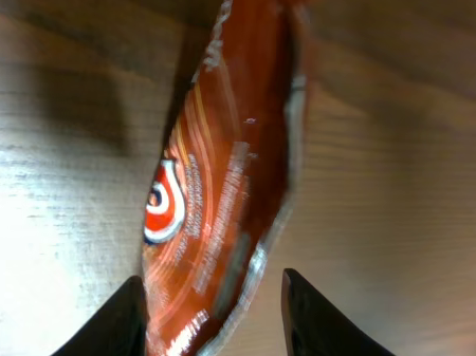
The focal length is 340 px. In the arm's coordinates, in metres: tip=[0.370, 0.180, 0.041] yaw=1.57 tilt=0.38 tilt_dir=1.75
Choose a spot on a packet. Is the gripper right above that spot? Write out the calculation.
Packet: at (223, 185)
Going straight down, the gripper lands at: (172, 246)
Offset right in the picture ~ 0.016 m
Offset up in the picture ~ 0.024 m
Picture right, in the arm's axes = (cos(yaw), sin(yaw)) = (cos(1.57), sin(1.57)) = (0.001, 1.000)
Picture up, in the arm's axes = (-sin(yaw), cos(yaw)) = (-1.000, 0.001)
Move = offset right * picture right + offset up * picture up = 0.016 * (0.001, 1.000) + 0.024 * (-1.000, 0.001) = (-0.024, 0.016) m
Goal = tip + move = (0.370, 0.180) + (-0.024, 0.016) = (0.346, 0.196) m
Length of the move = sqrt((-0.024)**2 + 0.016**2) = 0.029 m
Lined up (within 0.02 m)? 0.029 >= 0.02, so no
